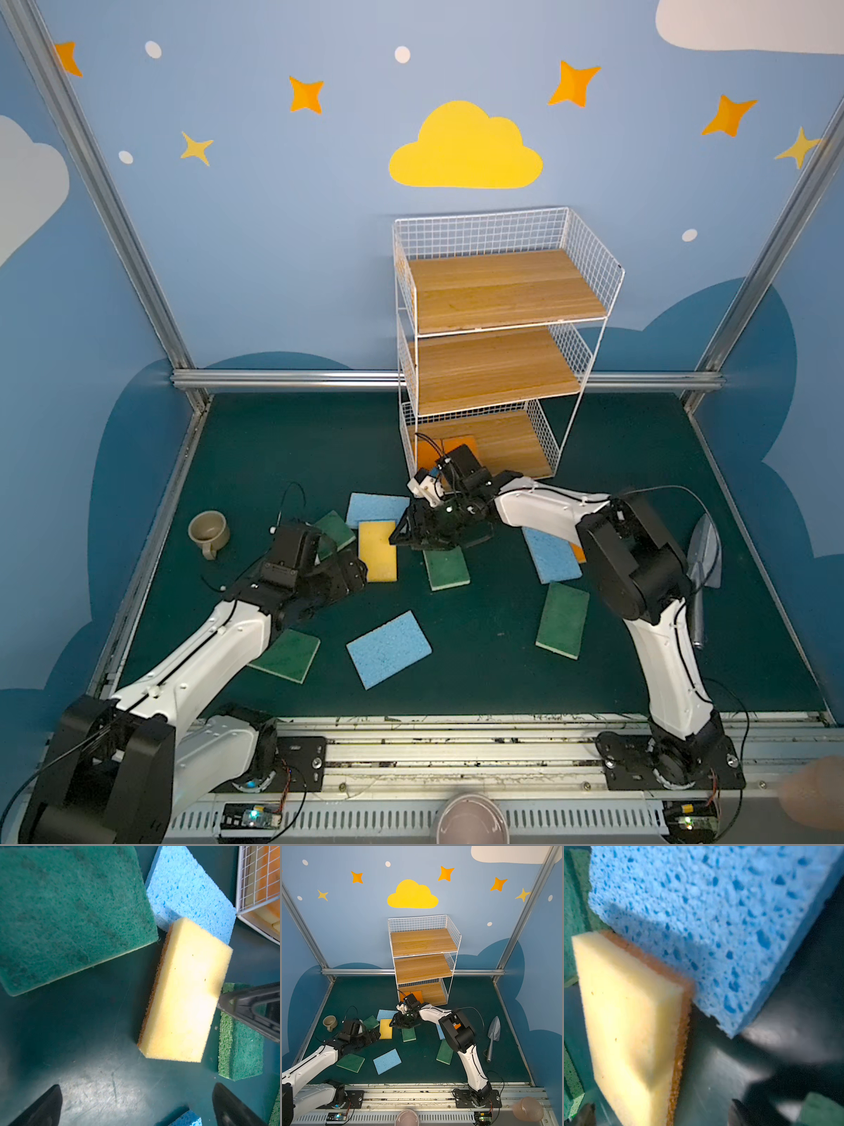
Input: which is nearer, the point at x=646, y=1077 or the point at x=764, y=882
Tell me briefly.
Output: Closer: the point at x=764, y=882
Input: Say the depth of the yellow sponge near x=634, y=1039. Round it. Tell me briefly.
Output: 9cm or so.
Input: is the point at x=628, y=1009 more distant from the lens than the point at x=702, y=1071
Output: nope
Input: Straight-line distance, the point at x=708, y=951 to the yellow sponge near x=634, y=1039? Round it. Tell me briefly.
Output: They're about 5cm apart.
